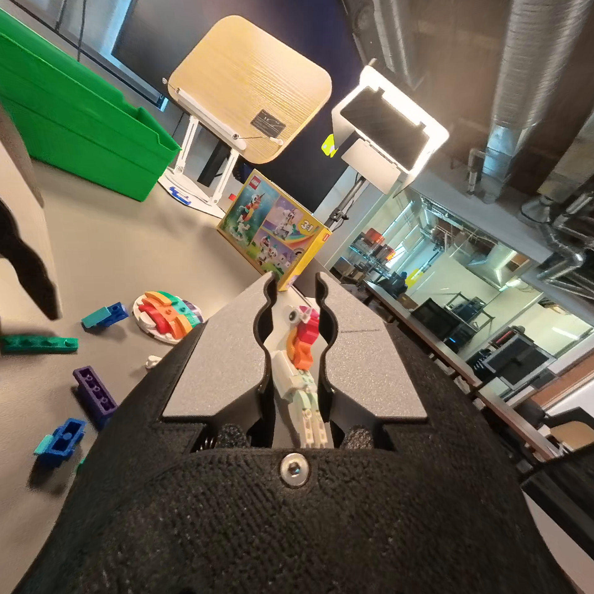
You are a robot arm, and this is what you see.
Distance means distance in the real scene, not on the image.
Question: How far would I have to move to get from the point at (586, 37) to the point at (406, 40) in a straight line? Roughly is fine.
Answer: About 1.4 m

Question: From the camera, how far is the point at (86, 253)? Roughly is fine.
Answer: About 0.2 m

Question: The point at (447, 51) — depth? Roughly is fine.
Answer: About 2.7 m

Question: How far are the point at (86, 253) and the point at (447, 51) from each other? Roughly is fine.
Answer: About 4.1 m

